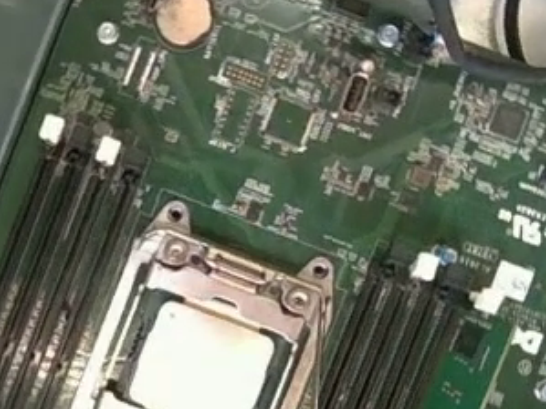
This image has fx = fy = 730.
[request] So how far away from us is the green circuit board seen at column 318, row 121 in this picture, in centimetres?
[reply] 27 centimetres.
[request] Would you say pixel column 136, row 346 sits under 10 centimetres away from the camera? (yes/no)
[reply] No.
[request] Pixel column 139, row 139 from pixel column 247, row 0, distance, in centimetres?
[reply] 6 centimetres.
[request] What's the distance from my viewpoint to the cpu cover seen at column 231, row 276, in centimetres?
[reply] 26 centimetres.
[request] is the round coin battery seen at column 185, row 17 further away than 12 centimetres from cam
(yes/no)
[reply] Yes.
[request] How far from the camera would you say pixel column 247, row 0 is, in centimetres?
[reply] 26 centimetres.
